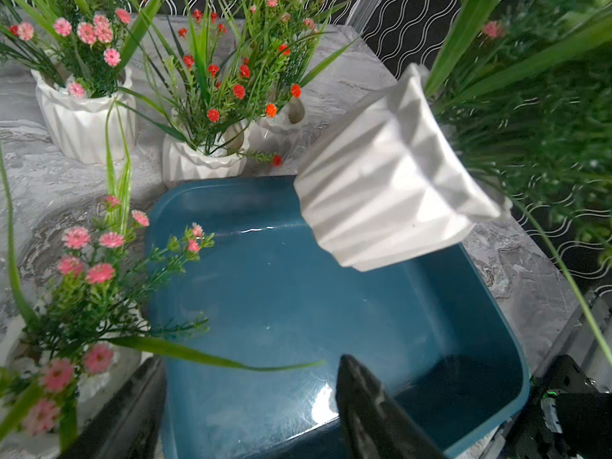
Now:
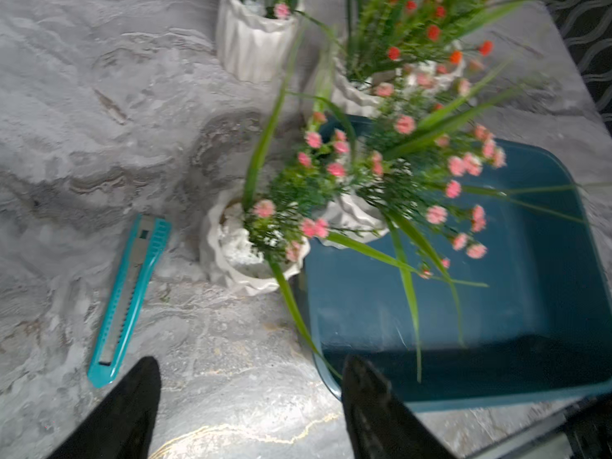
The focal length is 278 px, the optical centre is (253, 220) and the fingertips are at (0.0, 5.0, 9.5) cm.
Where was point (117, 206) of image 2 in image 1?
out of view
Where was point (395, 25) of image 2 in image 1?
[208, 89]
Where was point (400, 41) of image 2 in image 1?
[220, 102]
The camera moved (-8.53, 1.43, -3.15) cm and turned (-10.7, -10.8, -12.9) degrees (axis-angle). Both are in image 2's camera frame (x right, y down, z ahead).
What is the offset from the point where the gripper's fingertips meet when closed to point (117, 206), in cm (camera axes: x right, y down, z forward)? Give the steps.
Match in image 1: out of view, so can't triangulate
Depth ≈ 27.5 cm
Right of the camera = (x - centre x) * depth / focal length = (117 - 253) * 27.5 / 278 = -13.5 cm
Down from the camera = (y - centre y) * depth / focal length = (206 - 220) * 27.5 / 278 = -1.4 cm
From the fingertips = (right, down, depth) - fingertips = (-13.5, -1.4, 27.5) - (0.0, 5.0, 9.5) = (-13.5, -6.4, 18.0) cm
Would the fingertips close on that exact spot? no
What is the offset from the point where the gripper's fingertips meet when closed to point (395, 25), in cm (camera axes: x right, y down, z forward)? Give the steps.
Match in image 1: (208, 89)
Lens distortion: small
Corrected for the turn = (208, 89) rotated by (10.7, 10.8, 12.9) degrees = (298, 18)
Parallax in x = 298 - 395 = -97 px
Pixels from centre = 298 - 253 = 45 px
Depth = (focal length * move right - pixels from centre * move ahead) / parallax = (278 * (-8.53) - 45 * (-3.15)) / (-97) = (-2371.34 - (-141.75)) / (-97) = -2229.59 / (-97) = 23.0 cm
Right of the camera ≈ 11.8 cm
Down from the camera ≈ -15.1 cm
From the fingertips = (right, down, depth) - fingertips = (11.8, -15.1, 23.0) - (0.0, 5.0, 9.5) = (11.8, -20.1, 13.5) cm
Would the fingertips close on that exact spot? no
